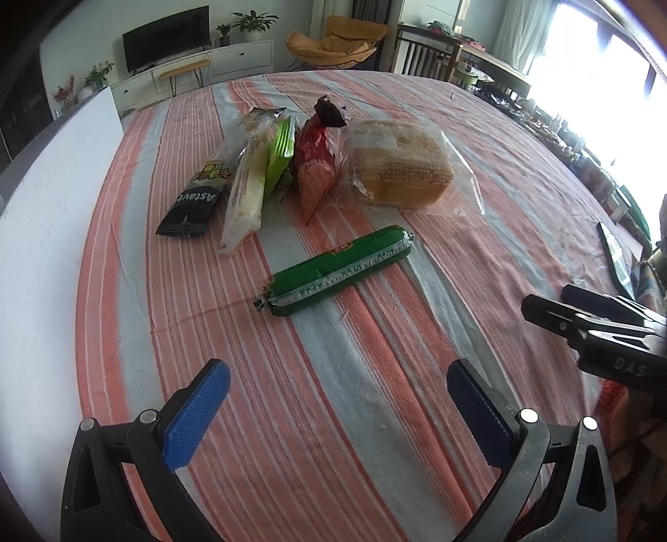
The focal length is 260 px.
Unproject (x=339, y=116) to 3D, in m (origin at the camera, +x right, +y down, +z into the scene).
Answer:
(0.002, -0.138, 0.176)

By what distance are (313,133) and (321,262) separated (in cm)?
12.5

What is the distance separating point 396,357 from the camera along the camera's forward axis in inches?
5.26

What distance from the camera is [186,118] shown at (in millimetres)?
261

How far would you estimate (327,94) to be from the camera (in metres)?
0.321

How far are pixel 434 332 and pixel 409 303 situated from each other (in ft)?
0.075

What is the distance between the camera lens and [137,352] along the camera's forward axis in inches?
4.50

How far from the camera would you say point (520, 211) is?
0.225 meters

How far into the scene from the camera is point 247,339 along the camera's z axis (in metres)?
0.129

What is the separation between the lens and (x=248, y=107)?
0.278 metres

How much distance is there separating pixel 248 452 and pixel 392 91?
0.548 m

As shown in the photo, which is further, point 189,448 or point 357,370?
point 357,370

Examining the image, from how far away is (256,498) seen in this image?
0.289 ft

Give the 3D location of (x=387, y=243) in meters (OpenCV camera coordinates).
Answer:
(0.029, -0.025, 0.145)

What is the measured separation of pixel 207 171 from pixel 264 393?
0.176 meters

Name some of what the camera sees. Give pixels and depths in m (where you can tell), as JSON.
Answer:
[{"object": "black Astave pack", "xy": [193, 201], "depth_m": 0.162}, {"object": "bagged bread loaf", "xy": [400, 169], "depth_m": 0.158}, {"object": "white board", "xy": [46, 200]}, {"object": "green sausage-shaped snack", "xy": [338, 269], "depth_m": 0.133}, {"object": "red pack", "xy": [314, 170], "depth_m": 0.154}, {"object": "pale long bar", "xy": [246, 194], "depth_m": 0.137}]

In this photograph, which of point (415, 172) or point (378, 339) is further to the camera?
point (415, 172)

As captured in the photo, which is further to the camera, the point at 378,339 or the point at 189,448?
the point at 378,339
